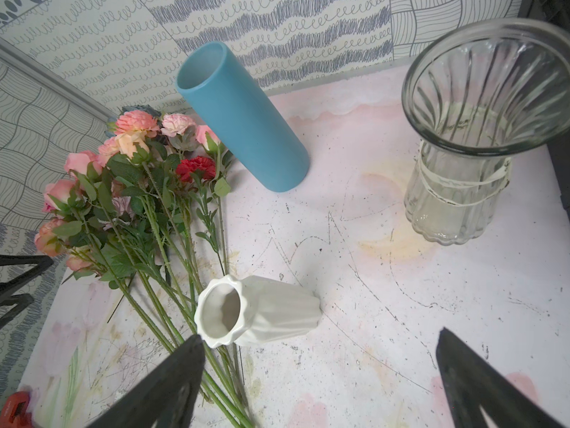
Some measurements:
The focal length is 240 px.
the white ribbed vase located at (253, 311) horizontal side vs hand - Left
fingertips to the tall blue vase located at (217, 86) - Left by 10.9 centimeters, up by 8.3 centimeters and forward by 21.9 centimeters
approach-axis distance from the gripper tips to the white ribbed vase located at (253, 311) - 7.6 centimeters
